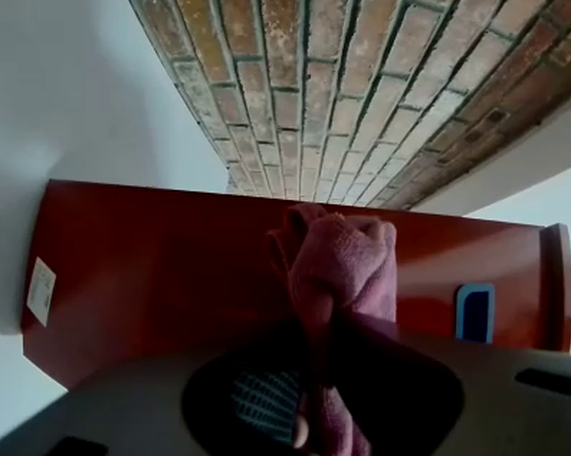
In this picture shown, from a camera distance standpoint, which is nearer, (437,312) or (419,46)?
(437,312)

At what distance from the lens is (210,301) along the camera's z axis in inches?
5.11

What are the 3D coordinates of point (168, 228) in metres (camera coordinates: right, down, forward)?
(-0.079, 0.001, 0.142)

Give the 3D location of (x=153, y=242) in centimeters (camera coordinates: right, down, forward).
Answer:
(-9.1, 1.1, 14.1)

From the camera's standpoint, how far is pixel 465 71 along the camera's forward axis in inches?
8.26

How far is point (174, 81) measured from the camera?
341 mm

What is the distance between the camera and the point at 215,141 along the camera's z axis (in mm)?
545

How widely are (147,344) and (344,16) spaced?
379mm

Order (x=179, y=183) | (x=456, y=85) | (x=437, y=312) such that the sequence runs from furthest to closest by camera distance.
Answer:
1. (x=179, y=183)
2. (x=456, y=85)
3. (x=437, y=312)

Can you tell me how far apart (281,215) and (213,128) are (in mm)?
451

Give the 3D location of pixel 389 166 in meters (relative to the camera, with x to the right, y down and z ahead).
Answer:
(0.284, -0.169, 0.537)

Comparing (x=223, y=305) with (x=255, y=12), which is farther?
(x=255, y=12)

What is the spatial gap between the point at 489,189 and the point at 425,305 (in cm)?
43.5

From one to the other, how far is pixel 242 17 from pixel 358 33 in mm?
158

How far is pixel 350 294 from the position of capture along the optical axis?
0.095 meters

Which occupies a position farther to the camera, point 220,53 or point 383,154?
point 383,154

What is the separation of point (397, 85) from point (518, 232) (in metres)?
0.288

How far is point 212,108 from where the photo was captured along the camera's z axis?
41.5 cm

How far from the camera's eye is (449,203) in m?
0.495

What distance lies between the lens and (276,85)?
1.090 ft

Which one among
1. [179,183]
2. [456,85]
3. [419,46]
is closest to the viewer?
[419,46]

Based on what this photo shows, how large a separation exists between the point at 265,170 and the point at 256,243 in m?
0.587

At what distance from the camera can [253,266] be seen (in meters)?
0.134
